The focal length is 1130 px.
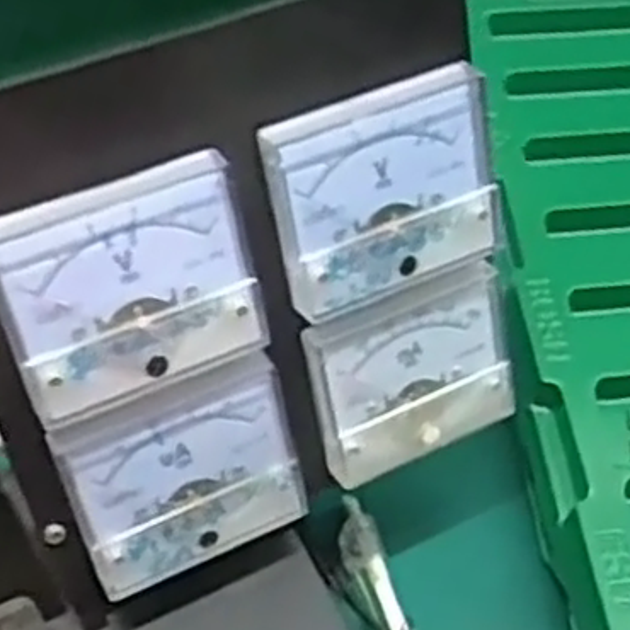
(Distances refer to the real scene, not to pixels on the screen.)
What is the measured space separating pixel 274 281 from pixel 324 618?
0.373 ft

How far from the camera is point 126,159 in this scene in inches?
11.37

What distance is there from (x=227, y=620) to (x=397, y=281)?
0.404 feet

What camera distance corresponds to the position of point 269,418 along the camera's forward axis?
0.34 meters

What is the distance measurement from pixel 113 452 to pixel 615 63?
328 millimetres

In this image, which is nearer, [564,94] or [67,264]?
[67,264]

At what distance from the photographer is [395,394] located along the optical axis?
1.161 feet

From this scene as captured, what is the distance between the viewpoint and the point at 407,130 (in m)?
0.31

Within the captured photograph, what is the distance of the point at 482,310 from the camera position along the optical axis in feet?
1.16

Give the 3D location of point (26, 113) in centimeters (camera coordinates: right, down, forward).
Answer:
(-6.9, -4.8, 27.6)

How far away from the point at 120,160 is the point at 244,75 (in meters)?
0.04

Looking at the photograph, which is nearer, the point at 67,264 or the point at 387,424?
the point at 67,264

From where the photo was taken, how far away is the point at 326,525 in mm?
430

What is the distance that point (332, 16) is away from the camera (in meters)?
0.30

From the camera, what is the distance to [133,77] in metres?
0.28

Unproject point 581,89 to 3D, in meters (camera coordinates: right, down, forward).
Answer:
(0.123, -0.105, 0.521)

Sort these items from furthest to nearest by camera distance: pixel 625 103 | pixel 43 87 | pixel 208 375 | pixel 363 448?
pixel 625 103, pixel 363 448, pixel 208 375, pixel 43 87

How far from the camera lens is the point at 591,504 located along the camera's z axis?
1.264 ft

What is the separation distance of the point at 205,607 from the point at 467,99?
17.9 centimetres

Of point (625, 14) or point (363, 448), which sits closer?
point (363, 448)

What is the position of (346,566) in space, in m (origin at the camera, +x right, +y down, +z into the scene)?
(0.012, 0.092, 0.416)

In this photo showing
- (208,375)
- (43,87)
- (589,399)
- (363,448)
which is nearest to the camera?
(43,87)

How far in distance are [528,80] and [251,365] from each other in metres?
0.26
